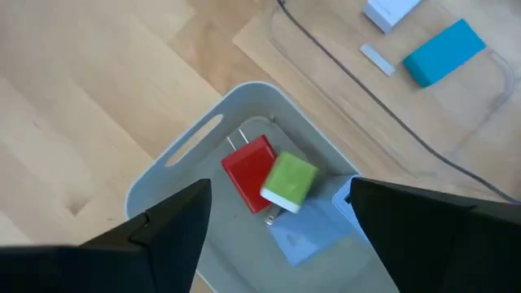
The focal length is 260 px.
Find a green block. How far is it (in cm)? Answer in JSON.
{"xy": [289, 181], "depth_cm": 19.5}
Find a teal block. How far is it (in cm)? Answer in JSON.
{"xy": [444, 52], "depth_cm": 24.2}
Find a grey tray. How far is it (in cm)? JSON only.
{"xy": [175, 163], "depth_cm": 20.9}
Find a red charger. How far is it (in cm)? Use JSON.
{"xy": [248, 172], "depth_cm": 22.8}
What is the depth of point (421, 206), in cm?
7.1
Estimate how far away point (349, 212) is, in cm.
17.1
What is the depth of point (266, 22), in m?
0.270
